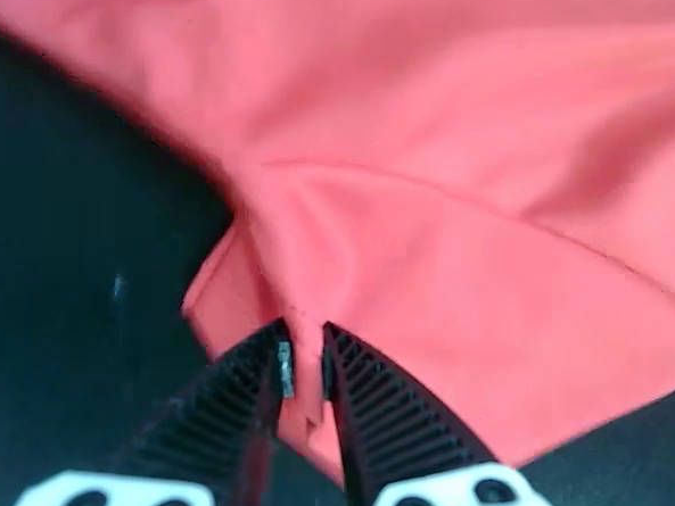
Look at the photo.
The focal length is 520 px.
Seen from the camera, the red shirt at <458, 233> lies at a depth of 6.3 in.
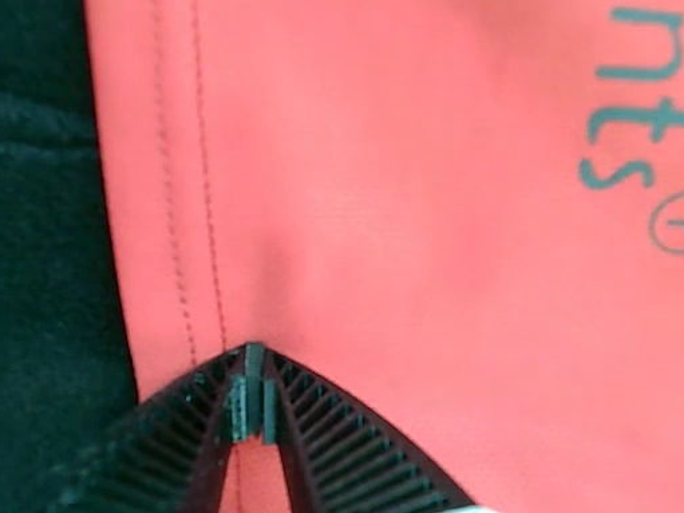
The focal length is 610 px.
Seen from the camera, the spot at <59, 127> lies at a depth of 4.7 in.
